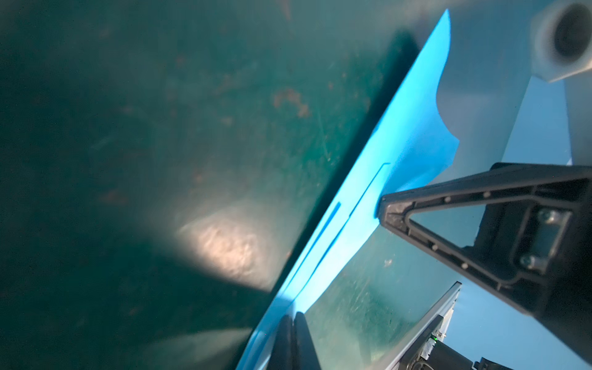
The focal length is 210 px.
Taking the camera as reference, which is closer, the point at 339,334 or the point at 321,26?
the point at 321,26

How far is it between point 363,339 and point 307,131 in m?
0.173

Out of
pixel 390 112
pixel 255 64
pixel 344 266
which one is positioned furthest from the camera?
pixel 344 266

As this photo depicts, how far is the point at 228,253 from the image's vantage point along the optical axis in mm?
67

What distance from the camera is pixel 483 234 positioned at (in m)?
0.114

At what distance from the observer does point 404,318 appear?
0.801ft

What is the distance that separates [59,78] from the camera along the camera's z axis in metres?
0.036

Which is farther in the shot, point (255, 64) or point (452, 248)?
point (452, 248)

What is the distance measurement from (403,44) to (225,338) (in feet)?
0.454

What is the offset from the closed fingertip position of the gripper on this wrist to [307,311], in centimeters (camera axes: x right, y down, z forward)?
(0.9, 0.5, 1.2)

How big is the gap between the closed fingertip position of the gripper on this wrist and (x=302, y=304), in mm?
9

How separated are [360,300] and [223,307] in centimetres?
11.0

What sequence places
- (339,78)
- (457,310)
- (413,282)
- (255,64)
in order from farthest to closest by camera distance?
1. (457,310)
2. (413,282)
3. (339,78)
4. (255,64)

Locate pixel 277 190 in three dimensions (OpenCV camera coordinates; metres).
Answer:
(-0.005, -0.001, 0.073)

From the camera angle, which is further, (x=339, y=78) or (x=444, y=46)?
(x=444, y=46)

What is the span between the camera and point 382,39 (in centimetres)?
8.7

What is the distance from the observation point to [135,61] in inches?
1.64

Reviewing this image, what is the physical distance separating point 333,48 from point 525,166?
107 millimetres

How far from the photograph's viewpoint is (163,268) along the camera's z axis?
5.5 centimetres

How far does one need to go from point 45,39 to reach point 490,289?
0.173m

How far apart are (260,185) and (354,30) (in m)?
0.064

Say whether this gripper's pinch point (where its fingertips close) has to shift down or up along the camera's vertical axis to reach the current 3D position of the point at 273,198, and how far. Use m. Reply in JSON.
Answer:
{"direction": "up", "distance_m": 0.050}

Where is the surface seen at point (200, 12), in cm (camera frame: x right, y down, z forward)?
(-2.1, -3.8, 4.6)

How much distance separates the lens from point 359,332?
163 mm

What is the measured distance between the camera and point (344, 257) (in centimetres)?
11.6

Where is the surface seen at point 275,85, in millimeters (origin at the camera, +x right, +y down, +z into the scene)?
(-5, -31, 62)

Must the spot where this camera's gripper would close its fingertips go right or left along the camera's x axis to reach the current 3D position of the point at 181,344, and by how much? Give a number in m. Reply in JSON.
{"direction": "left", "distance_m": 0.034}
